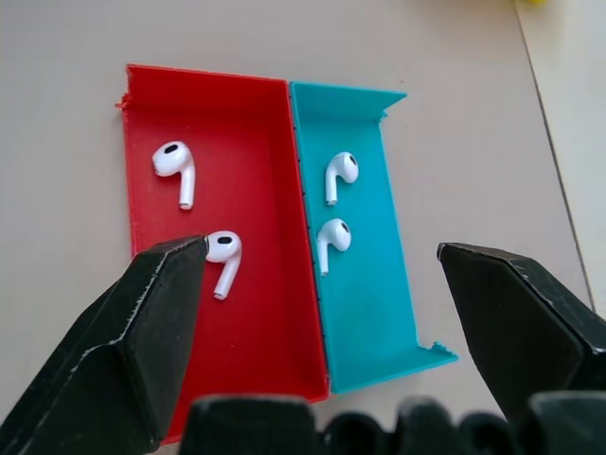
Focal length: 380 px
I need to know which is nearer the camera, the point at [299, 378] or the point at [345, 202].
the point at [299, 378]

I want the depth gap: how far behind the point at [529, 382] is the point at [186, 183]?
105 mm

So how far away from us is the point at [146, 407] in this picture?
64 mm

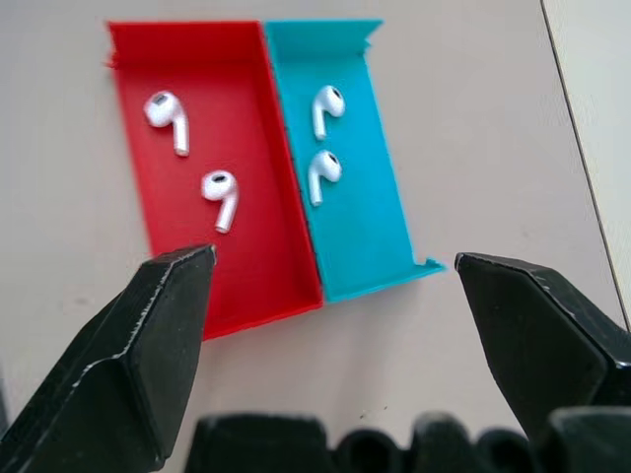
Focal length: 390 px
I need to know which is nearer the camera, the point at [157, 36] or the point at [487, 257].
the point at [487, 257]

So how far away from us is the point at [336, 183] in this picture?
227 mm

